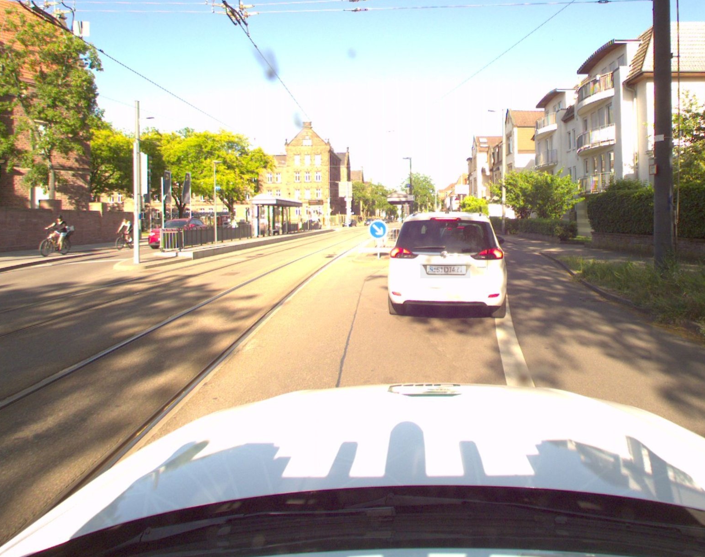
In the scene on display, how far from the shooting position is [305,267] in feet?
48.6

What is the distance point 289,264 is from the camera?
51.4ft

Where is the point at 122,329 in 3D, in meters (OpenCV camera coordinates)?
(-3.22, 0.66, 7.16)

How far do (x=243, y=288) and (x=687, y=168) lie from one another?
17.0m

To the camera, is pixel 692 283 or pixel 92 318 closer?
pixel 692 283

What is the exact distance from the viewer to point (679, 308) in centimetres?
573

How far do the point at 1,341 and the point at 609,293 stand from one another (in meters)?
9.67

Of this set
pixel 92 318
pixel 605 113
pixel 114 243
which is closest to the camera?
pixel 92 318

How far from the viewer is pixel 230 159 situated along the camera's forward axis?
55834 millimetres

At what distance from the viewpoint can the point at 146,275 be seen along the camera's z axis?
14169mm

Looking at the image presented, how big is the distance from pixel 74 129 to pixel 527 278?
3541 centimetres

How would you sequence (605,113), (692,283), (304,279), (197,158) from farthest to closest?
(197,158)
(605,113)
(304,279)
(692,283)

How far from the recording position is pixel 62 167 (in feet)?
131

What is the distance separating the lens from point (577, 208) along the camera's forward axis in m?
30.5

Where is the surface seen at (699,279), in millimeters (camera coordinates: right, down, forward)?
(4684, 44, 5417)

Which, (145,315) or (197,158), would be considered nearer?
(145,315)

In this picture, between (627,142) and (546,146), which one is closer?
(627,142)

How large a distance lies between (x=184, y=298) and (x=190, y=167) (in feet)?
165

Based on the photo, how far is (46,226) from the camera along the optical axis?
27.2m

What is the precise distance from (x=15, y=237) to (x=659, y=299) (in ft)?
93.2

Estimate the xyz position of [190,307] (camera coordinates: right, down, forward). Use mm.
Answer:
(-2796, 445, 8624)

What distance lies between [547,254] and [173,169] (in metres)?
48.8

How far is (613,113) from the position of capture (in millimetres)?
22523
